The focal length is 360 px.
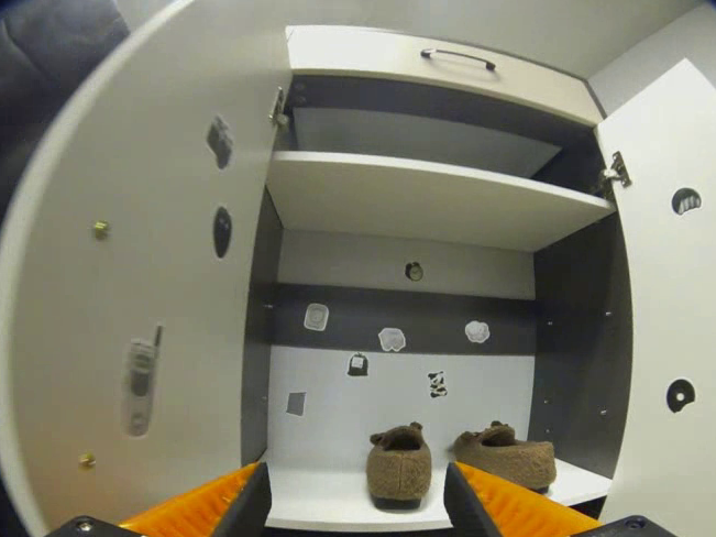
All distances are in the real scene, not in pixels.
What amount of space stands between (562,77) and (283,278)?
64.1cm

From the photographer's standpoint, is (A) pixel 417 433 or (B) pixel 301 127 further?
(B) pixel 301 127

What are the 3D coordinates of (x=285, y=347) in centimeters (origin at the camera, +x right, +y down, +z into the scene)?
(-11.8, 14.3, 54.6)

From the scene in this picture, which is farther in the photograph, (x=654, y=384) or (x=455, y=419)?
(x=455, y=419)

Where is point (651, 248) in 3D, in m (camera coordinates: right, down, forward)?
(0.358, -0.044, 0.319)

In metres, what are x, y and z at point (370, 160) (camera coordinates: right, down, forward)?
(0.014, -0.150, 0.407)

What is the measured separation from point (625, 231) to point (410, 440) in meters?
0.44

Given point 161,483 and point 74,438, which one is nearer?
point 74,438

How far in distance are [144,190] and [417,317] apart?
0.51m

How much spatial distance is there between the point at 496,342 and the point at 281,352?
1.255ft

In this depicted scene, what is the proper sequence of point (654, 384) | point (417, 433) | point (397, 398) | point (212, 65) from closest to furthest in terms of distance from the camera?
1. point (212, 65)
2. point (654, 384)
3. point (417, 433)
4. point (397, 398)

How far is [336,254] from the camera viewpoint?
59.9cm

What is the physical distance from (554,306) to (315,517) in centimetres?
53.1

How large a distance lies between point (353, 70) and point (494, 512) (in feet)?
1.74

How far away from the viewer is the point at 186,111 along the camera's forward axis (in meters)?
0.16

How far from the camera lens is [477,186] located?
43.0 centimetres

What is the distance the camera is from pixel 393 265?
0.61 meters

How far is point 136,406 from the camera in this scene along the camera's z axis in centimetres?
12.8

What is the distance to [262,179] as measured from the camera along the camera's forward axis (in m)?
0.35

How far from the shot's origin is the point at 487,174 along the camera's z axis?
0.41 meters

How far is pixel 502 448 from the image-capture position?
0.36m

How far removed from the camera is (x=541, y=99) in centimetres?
42.9

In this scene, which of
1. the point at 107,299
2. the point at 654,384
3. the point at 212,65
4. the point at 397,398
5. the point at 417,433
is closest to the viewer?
the point at 107,299
